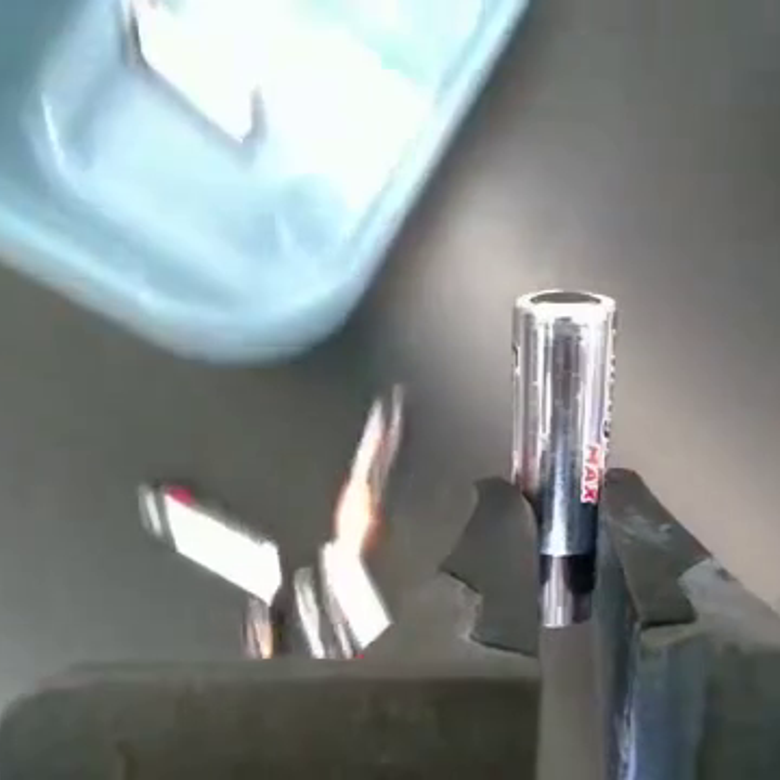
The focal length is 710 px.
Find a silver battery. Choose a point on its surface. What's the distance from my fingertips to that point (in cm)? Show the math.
Where the fingertips would meet: pixel (528, 510), depth: about 10.9 cm
Silver battery: pixel (564, 321), depth: about 8.7 cm
Ahead = object depth - fingertip depth = 8.7 - 10.9 = -2.2 cm
Right of the fingertips: about 0.2 cm
Down from the fingertips: about -2.7 cm
Straight-line distance = sqrt(ahead^2 + right^2 + down^2) = sqrt((-2.2)^2 + 0.2^2 + (-2.7)^2) = 3.5 cm
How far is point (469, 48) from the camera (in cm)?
23.0
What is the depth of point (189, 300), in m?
0.226
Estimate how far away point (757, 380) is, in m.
0.245
